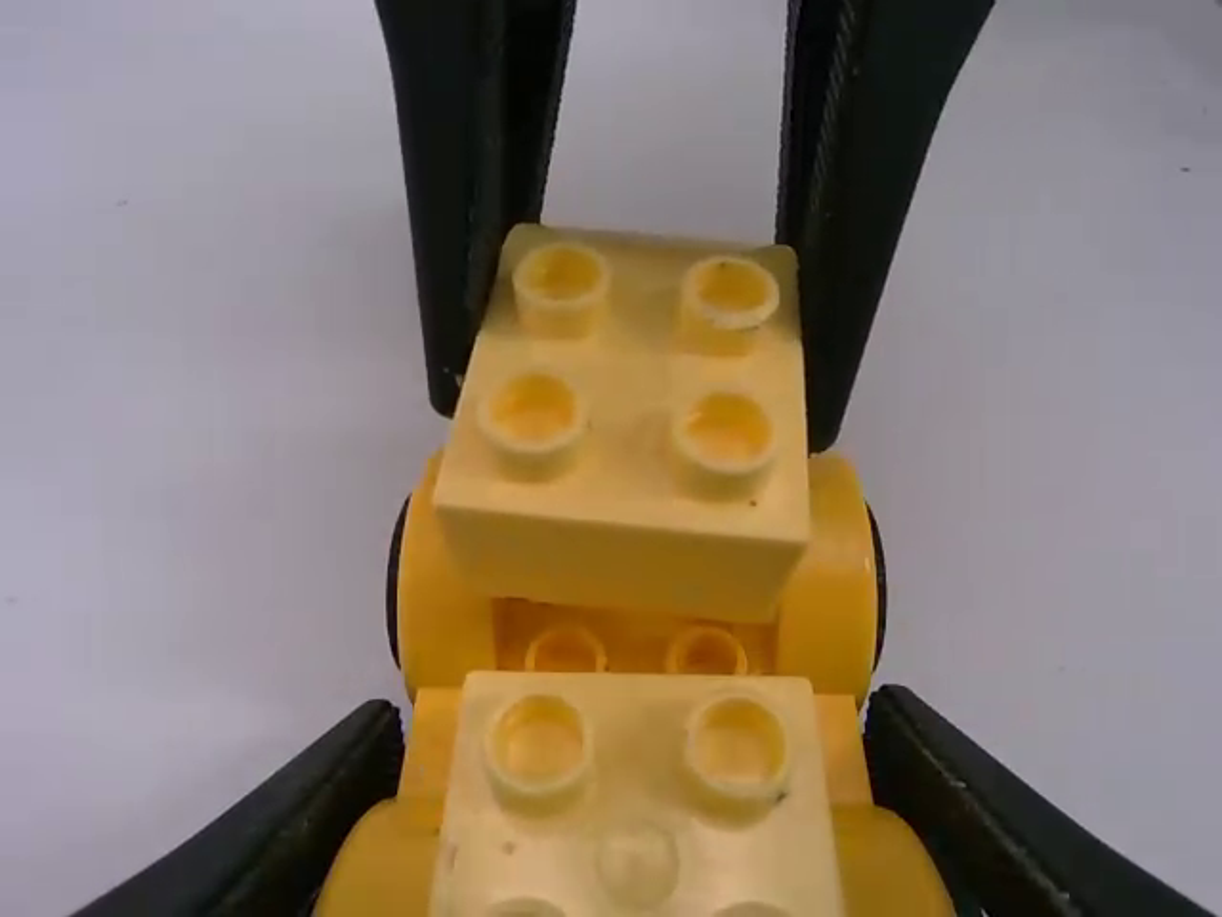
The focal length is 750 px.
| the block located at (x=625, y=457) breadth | 3.3 cm |
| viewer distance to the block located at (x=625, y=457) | 6.9 cm |
